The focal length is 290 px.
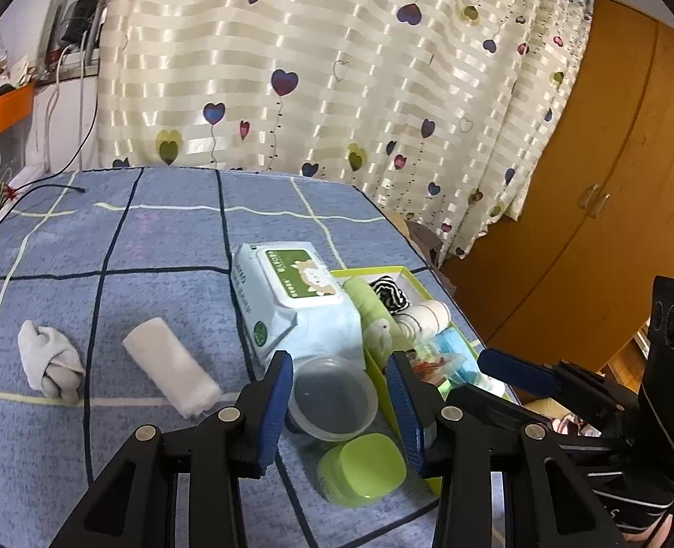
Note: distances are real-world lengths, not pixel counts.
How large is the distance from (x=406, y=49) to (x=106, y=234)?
0.718m

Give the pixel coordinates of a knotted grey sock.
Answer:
(49,365)

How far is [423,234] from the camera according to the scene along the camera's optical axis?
3.379 feet

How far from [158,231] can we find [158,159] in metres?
0.258

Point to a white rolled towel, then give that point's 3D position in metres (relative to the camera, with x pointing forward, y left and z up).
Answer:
(171,365), at (0.205, 0.141, -0.076)

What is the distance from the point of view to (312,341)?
0.241 meters

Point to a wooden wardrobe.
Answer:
(597, 206)

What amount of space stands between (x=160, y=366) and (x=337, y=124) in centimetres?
64.6

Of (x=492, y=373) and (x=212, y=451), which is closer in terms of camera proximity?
(x=212, y=451)

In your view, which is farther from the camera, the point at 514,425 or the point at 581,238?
the point at 581,238

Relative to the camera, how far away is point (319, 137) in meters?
0.639

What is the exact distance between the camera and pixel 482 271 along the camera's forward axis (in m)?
1.068

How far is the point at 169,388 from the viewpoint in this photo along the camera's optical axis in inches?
7.60

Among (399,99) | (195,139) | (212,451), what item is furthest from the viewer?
(399,99)

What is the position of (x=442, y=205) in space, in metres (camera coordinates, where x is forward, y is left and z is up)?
(0.982, -0.384, 0.252)

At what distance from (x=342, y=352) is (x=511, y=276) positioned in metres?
0.967

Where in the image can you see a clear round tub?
[334,403]

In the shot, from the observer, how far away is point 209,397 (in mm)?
202

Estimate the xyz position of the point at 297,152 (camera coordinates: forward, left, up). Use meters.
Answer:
(0.661, 0.097, 0.298)

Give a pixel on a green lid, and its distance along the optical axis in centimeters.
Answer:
(362, 468), 16.2 centimeters

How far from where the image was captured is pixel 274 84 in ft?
1.768

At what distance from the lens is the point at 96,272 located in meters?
0.252
